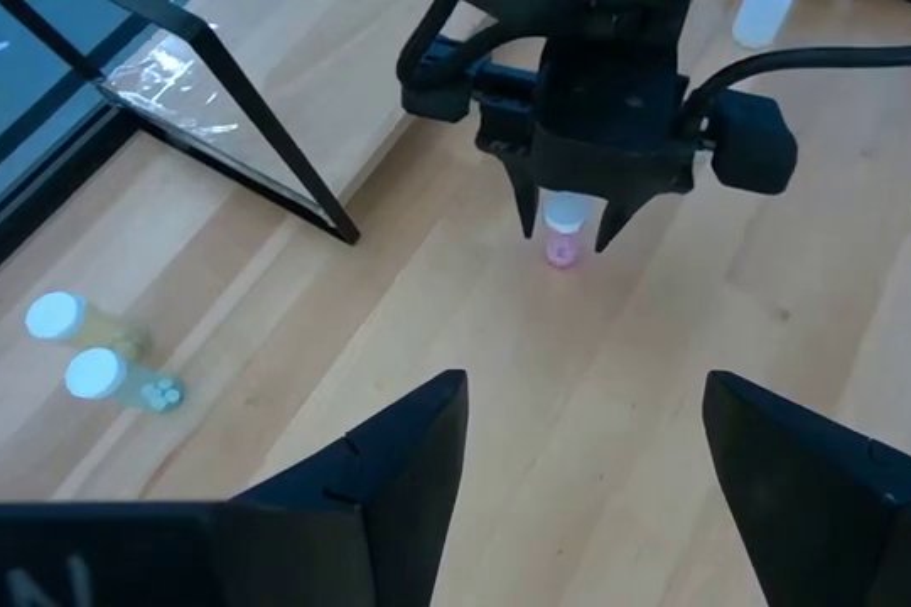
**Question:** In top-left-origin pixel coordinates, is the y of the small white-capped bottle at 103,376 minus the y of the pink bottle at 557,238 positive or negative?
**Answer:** Positive.

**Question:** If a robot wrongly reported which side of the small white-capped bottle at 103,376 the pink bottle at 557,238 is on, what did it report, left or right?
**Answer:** Left.

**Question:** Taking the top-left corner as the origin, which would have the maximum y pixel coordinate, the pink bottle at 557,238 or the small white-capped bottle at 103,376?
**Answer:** The small white-capped bottle.

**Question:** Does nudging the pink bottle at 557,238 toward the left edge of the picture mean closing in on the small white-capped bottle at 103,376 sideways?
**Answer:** Yes.

